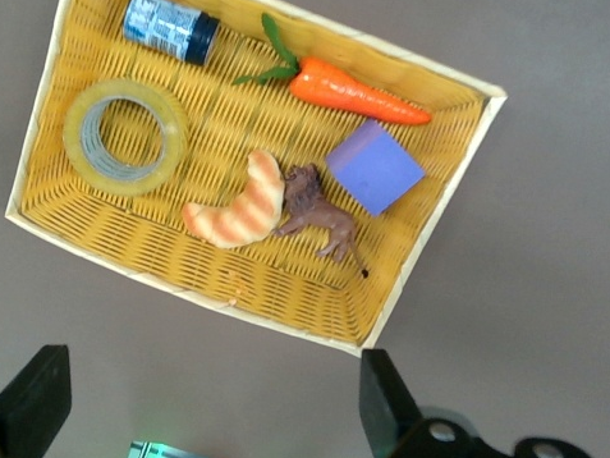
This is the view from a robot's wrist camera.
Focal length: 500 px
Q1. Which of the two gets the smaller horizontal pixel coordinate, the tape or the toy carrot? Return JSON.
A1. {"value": "the tape"}

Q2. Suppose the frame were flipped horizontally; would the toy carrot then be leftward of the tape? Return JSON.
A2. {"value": "yes"}

